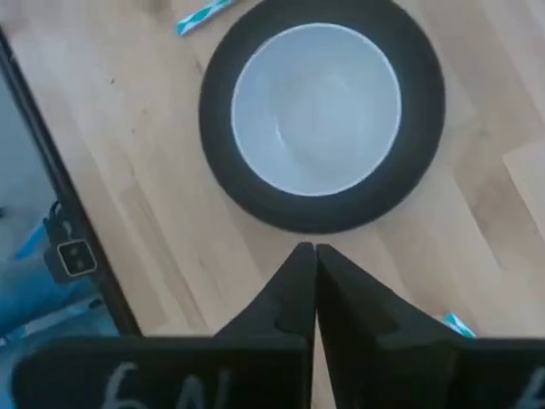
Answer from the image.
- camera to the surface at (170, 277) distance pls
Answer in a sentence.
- The depth of the surface at (170, 277) is 466 millimetres.
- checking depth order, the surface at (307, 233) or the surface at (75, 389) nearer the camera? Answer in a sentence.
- Of the two, the surface at (307, 233) and the surface at (75, 389), the one nearest the camera is the surface at (75, 389).
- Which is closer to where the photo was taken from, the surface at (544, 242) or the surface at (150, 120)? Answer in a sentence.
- Measured from the camera, the closer of the surface at (544, 242) and the surface at (150, 120) is the surface at (544, 242).
